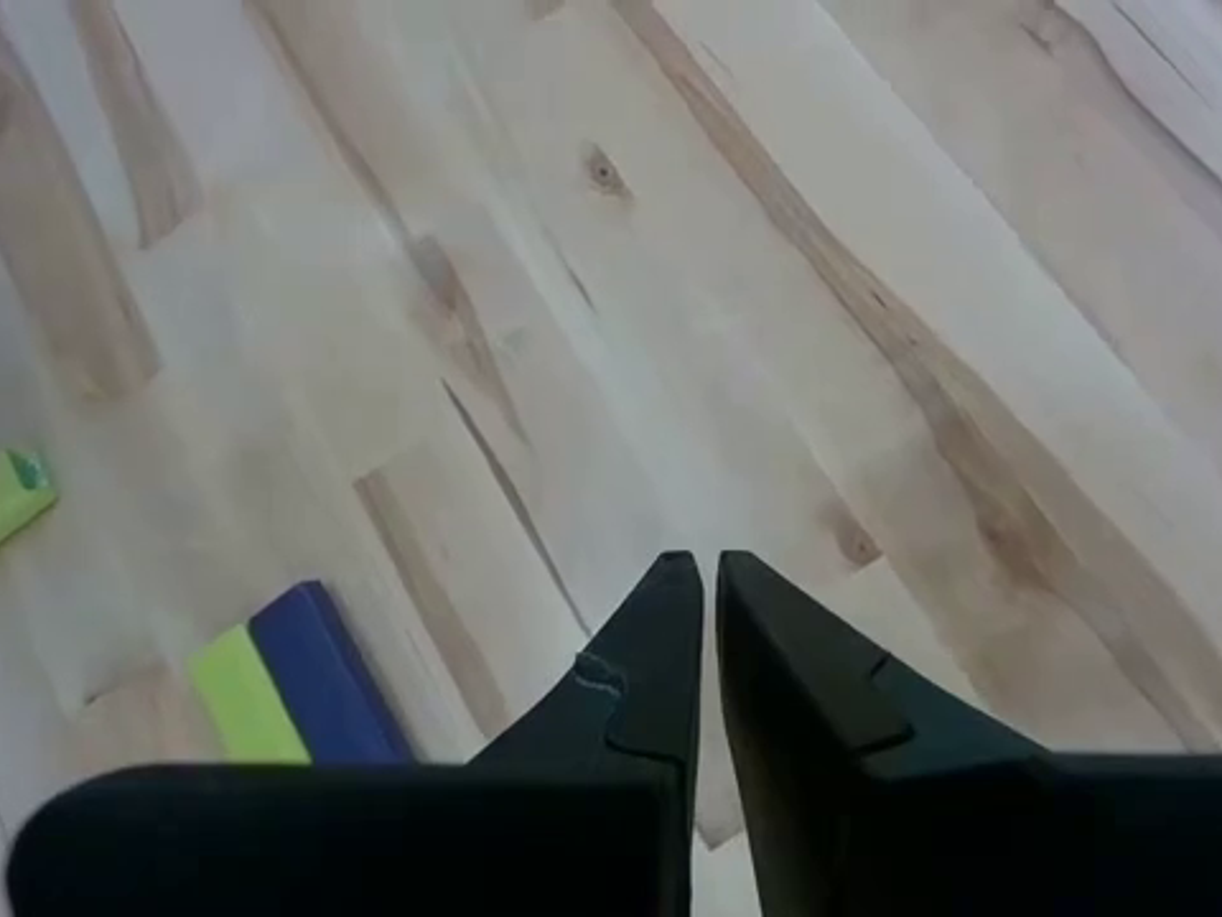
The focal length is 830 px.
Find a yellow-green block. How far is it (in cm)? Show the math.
Location: (230, 676)
Opposite edges: (216, 722), (275, 693)
Size in pixels = √((275 - 216)² + (722 - 693)²) = 66 px
Actual size ≈ 2.1 cm
Distance = focal length · actual size / size in pixels = 830 · 2.1 / 66 = 26.4 cm
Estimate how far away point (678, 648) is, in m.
0.077
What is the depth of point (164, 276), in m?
0.311
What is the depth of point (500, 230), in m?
0.286
